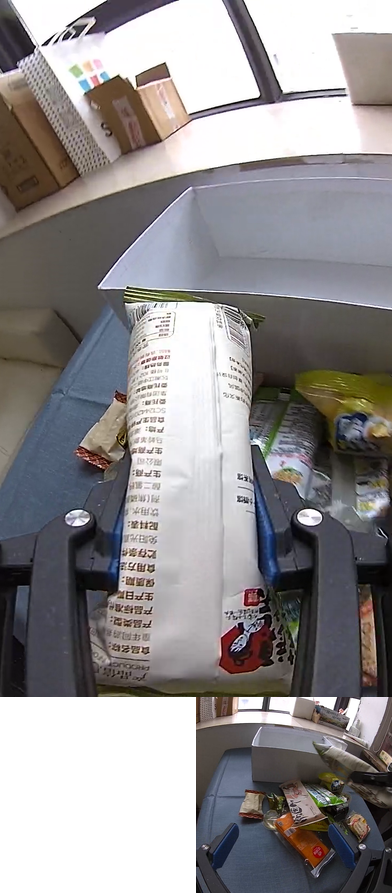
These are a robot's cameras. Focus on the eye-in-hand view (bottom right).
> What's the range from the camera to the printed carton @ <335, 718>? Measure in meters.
0.659 m
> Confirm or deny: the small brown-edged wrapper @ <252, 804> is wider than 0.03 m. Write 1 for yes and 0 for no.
1
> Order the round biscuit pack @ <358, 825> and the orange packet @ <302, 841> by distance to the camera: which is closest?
the orange packet
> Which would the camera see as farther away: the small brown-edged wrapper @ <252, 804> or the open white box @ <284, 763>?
the open white box
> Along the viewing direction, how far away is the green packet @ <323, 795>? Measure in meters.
0.248 m
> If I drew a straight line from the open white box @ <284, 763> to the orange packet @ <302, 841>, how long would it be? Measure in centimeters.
20.8 cm
